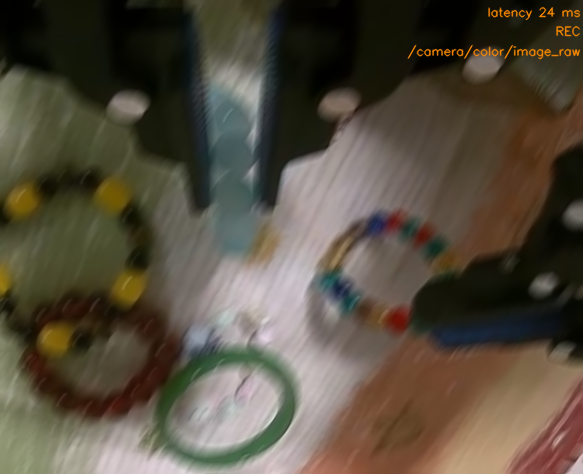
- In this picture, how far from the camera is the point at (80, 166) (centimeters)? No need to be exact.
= 18
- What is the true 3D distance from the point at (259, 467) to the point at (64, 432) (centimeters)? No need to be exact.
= 11
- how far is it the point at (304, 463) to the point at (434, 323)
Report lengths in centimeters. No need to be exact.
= 15
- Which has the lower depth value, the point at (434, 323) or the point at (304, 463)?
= point at (434, 323)
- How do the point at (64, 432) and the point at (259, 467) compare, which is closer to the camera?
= point at (64, 432)
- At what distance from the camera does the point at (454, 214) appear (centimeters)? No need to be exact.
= 22
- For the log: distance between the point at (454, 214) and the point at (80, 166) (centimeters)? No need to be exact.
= 17
